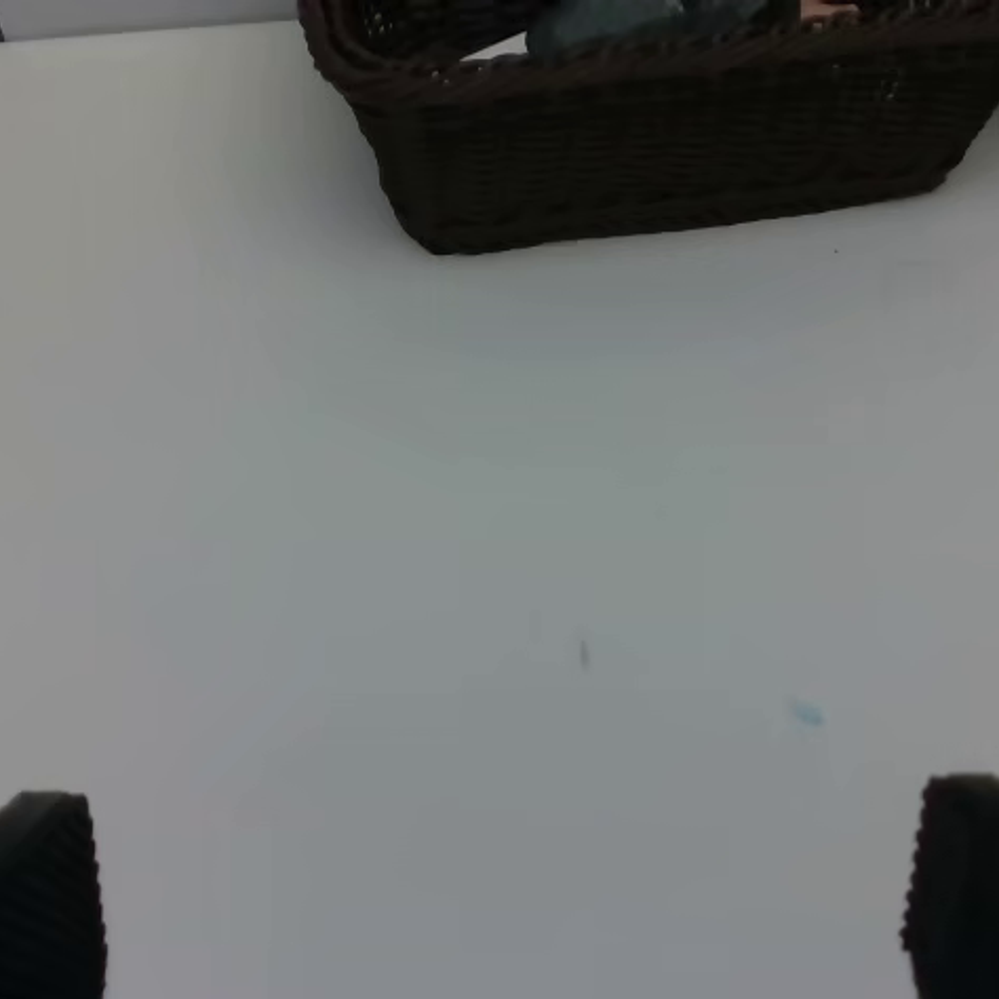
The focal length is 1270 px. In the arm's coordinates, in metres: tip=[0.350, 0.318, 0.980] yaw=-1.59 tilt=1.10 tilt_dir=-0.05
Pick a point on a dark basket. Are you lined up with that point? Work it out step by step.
Dark basket: at (669, 146)
Spot straight below the gripper: below the image
Offset right in the image ≈ 0.078 m
Offset up in the image ≈ 0.336 m
Image right, in the arm's axes = (cos(yaw), sin(yaw)) = (cos(-1.59), sin(-1.59)) = (-0.019, -1.000)
Image up, in the arm's axes = (-sin(yaw), cos(yaw)) = (1.000, -0.019)
Move = offset right × image right + offset up × image up = 0.078 × (-0.019, -1.000) + 0.336 × (1.000, -0.019) = (0.335, -0.084) m
New position = tip + move = (0.350, 0.318) + (0.335, -0.084) = (0.685, 0.234) m
Distance to move = √(0.335² + (-0.084)²) = 0.345 m
Lined up (within 0.02 m)? 0.345 ≥ 0.02, so no
